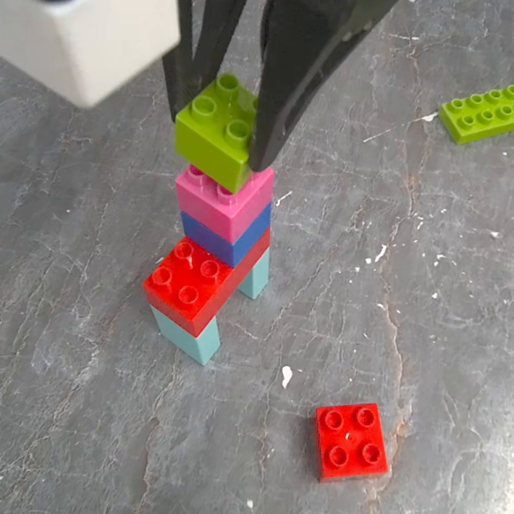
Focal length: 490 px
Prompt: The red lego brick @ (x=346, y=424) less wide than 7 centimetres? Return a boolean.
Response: true

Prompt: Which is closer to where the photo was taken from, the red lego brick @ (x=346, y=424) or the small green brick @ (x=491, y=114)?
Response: In the depth comparison of the red lego brick @ (x=346, y=424) and the small green brick @ (x=491, y=114), the closer one is the red lego brick.

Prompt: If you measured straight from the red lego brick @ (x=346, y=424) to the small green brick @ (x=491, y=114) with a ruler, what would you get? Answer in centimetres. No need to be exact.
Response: From the red lego brick @ (x=346, y=424) to the small green brick @ (x=491, y=114) it is 24 centimetres.

